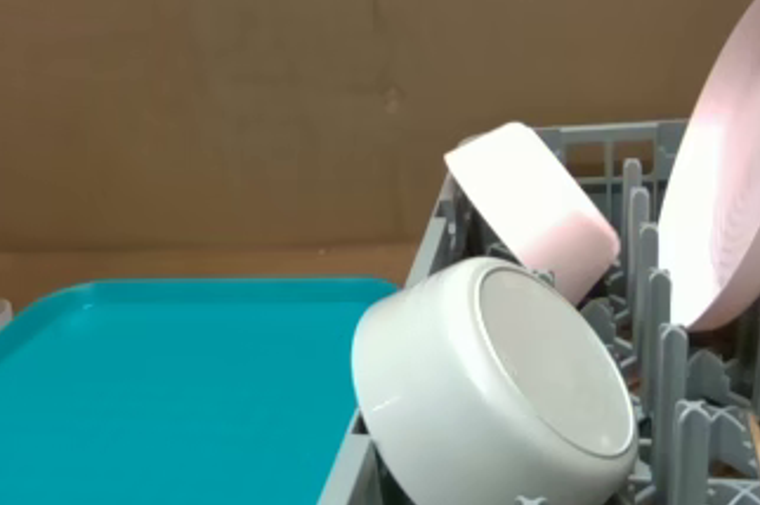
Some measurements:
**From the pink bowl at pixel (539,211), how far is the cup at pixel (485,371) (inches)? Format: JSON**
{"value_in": 7}

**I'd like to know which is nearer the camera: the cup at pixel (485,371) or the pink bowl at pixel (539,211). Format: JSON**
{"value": "cup"}

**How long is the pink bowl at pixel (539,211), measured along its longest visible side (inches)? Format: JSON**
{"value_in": 4}

